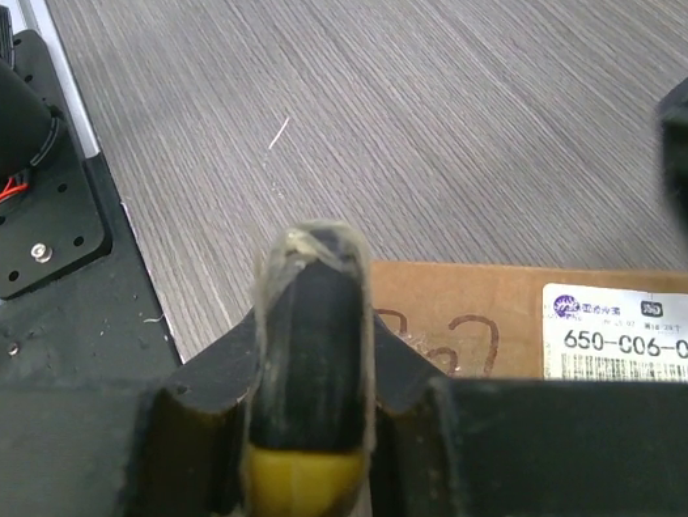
farther one between the spot at [534, 283] and the black base plate at [37, 233]	the black base plate at [37, 233]
the spot at [151, 71] observed depth	33.1 cm
the spot at [219, 159] depth value	29.6 cm
far object the spot at [185, 224] vs the spot at [128, 9]	the spot at [128, 9]
the spot at [49, 85] depth estimate	32.9 cm
the spot at [395, 330] camera distance	17.5 cm
measured distance the spot at [151, 71] to the spot at [185, 224]	12.3 cm
range the spot at [49, 85] to the black base plate at [37, 233]	11.4 cm
